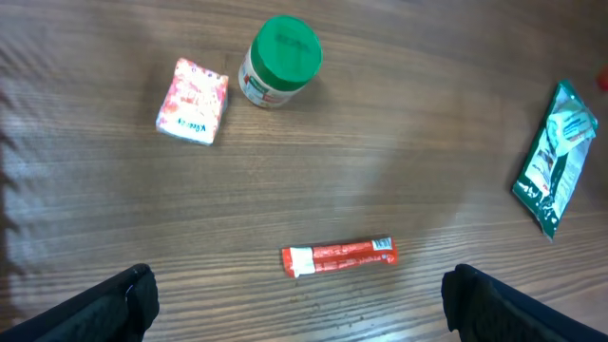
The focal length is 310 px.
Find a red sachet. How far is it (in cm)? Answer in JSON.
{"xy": [307, 260], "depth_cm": 34.9}
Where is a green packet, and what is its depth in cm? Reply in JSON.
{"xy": [545, 183], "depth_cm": 53.1}
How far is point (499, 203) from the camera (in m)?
0.507
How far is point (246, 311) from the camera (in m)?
0.325
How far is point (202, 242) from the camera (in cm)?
31.5
